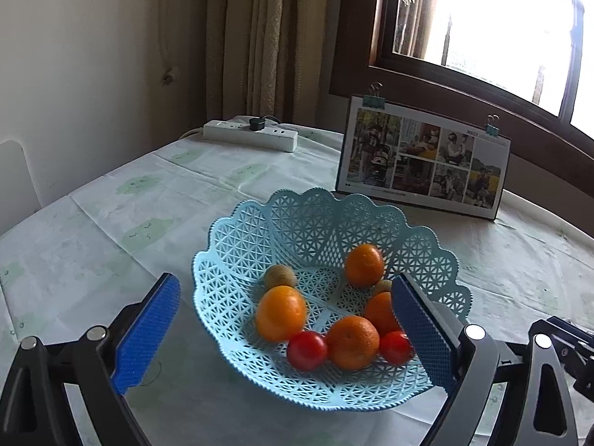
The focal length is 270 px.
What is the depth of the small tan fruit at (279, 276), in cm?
21.9
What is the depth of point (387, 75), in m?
0.716
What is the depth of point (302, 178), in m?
0.418
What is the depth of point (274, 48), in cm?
67.3
